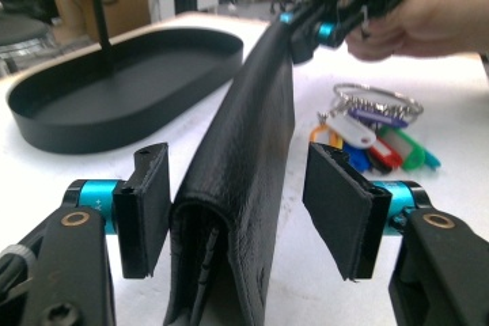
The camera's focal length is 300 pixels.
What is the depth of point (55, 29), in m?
2.43
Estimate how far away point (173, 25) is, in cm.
57.8
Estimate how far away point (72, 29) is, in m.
2.52
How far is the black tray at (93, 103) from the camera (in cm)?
31.3
